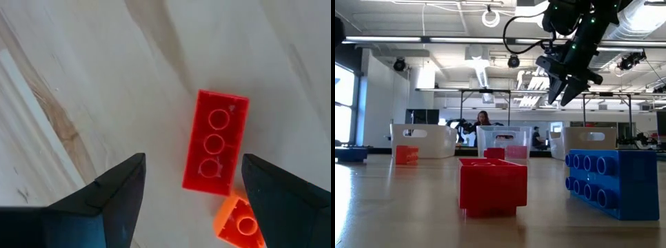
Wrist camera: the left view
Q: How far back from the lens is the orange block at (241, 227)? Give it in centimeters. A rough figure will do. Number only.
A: 14
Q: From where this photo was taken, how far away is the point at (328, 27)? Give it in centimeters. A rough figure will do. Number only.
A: 14
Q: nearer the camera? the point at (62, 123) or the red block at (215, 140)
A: red block at (215, 140)
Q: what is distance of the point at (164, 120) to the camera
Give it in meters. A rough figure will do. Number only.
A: 0.16
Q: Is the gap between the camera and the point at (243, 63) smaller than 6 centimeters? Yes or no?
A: no
